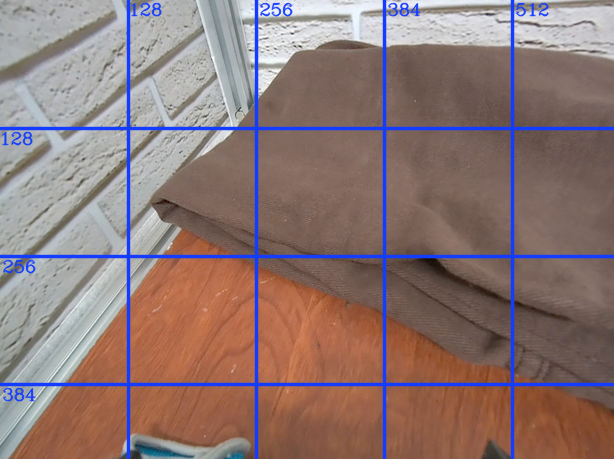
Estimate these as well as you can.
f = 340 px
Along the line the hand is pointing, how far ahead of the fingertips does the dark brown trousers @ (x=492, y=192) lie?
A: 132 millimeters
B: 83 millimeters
A

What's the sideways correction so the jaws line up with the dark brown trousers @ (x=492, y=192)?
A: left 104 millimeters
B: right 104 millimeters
B

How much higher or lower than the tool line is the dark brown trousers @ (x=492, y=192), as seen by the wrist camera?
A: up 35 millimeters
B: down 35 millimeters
A

